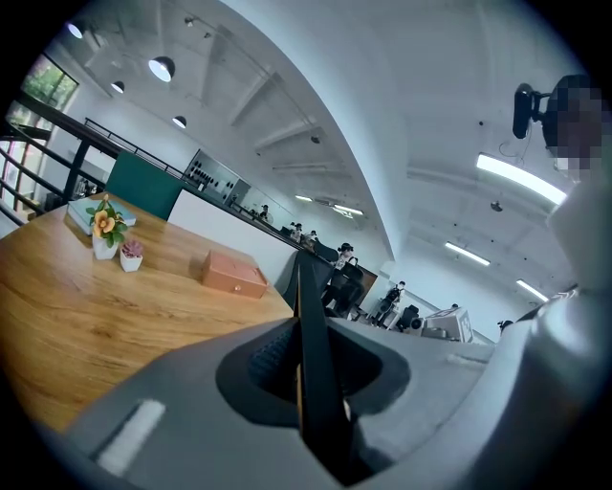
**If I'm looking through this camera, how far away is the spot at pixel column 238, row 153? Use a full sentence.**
By my estimate, the spot at pixel column 238, row 153 is 15.2 feet from the camera.

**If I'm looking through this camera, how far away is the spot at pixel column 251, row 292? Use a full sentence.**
By my estimate, the spot at pixel column 251, row 292 is 1.7 feet from the camera.

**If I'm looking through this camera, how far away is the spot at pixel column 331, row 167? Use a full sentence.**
By my estimate, the spot at pixel column 331, row 167 is 12.3 feet from the camera.

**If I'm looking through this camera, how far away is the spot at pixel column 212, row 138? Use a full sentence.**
By my estimate, the spot at pixel column 212, row 138 is 12.8 feet from the camera.

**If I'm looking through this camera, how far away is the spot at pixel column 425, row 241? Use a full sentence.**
By my estimate, the spot at pixel column 425, row 241 is 12.6 feet from the camera.

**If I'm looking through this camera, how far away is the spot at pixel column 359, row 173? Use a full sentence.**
By my estimate, the spot at pixel column 359, row 173 is 5.3 feet from the camera.

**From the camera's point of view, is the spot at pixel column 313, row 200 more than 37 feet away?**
No.

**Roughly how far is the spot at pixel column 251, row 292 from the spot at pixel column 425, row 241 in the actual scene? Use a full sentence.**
A straight line from the spot at pixel column 251, row 292 to the spot at pixel column 425, row 241 would be 16.9 feet long.

